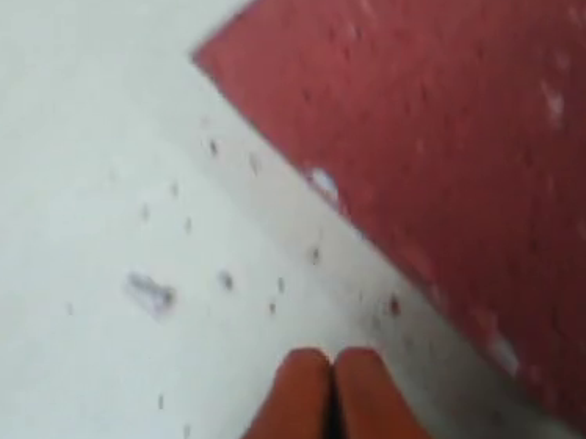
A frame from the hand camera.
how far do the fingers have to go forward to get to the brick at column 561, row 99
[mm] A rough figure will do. 52 millimeters.
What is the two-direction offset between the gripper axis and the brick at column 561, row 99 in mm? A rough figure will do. Right by 46 millimeters / up by 37 millimeters.
